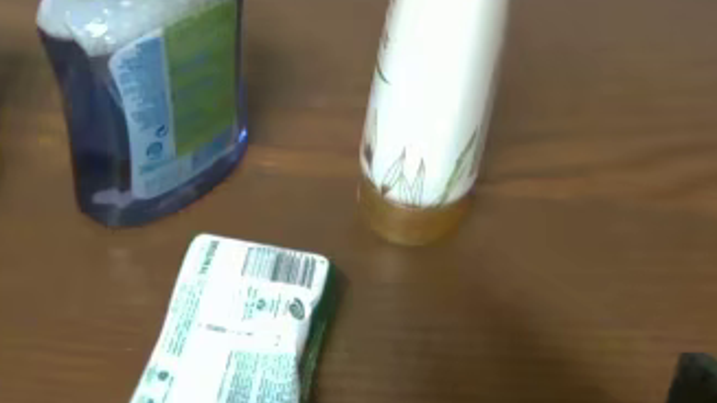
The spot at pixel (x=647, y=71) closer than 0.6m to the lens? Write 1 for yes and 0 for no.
1

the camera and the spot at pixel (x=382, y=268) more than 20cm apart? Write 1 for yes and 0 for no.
1

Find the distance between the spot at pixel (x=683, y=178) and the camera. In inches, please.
About 13.6in from the camera.

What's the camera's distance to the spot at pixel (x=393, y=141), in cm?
Around 26.4cm.

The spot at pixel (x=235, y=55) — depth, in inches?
Roughly 11.0in.

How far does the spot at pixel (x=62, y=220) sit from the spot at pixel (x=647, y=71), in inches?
The distance is about 12.5in.

